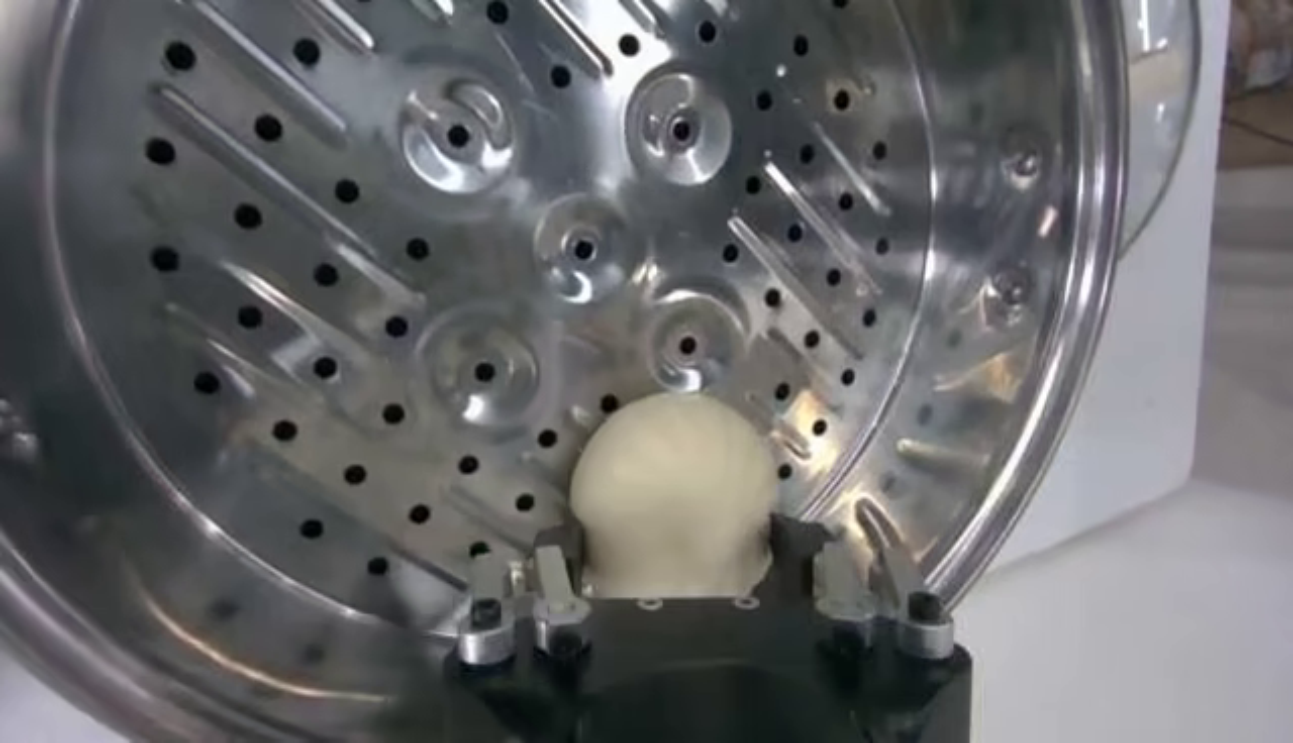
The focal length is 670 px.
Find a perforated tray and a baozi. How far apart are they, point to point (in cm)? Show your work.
Perforated tray: at (504, 265), depth ≈ 21.1 cm
Baozi: at (673, 491), depth ≈ 22.9 cm
Gap in the image plane ≈ 9.2 cm
Depth gap = 22.9 − 21.1 = 1.8 cm
Distance = √(gap in the image plane² + depth gap²) = √(9.2² + 1.8²) = 9.4 cm
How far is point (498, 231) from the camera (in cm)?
20.8
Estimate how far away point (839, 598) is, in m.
0.16
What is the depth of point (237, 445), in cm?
19.9
